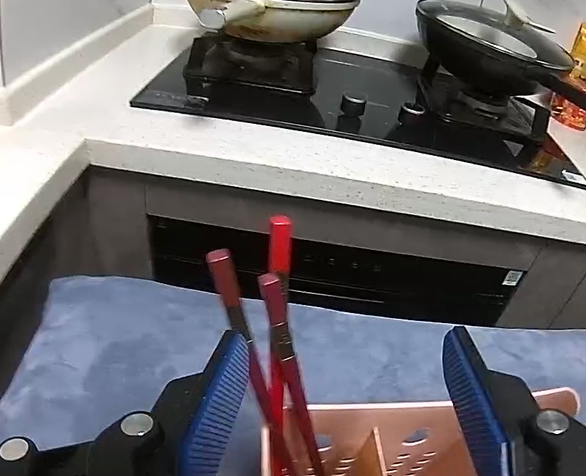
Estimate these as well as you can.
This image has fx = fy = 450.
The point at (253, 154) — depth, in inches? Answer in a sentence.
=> Seen from the camera, the point at (253, 154) lies at a depth of 21.7 in.
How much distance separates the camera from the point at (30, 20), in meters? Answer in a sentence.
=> Relative to the camera, the point at (30, 20) sits at a depth of 0.512 m.
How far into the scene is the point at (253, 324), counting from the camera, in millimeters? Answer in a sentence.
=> The point at (253, 324) sits 420 mm from the camera.
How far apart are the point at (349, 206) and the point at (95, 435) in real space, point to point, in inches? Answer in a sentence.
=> Measured in 3D, the distance from the point at (349, 206) to the point at (95, 435) is 16.2 in.
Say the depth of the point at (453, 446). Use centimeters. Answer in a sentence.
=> The point at (453, 446) has a depth from the camera of 25.1 cm.
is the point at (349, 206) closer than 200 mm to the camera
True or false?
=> False
